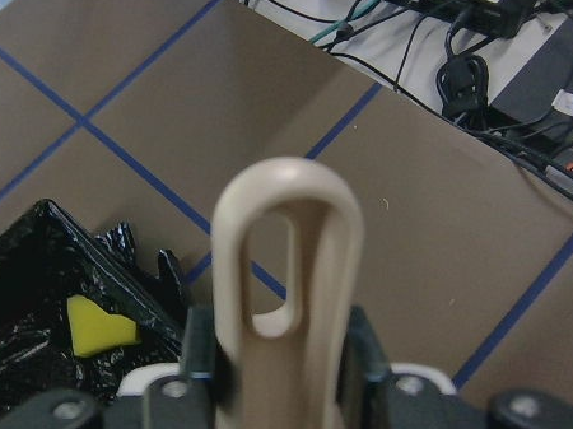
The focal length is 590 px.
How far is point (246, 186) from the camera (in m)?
0.122
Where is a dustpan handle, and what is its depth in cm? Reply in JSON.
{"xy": [274, 418], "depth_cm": 15.1}
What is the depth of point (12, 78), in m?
0.770
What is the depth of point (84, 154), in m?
0.687
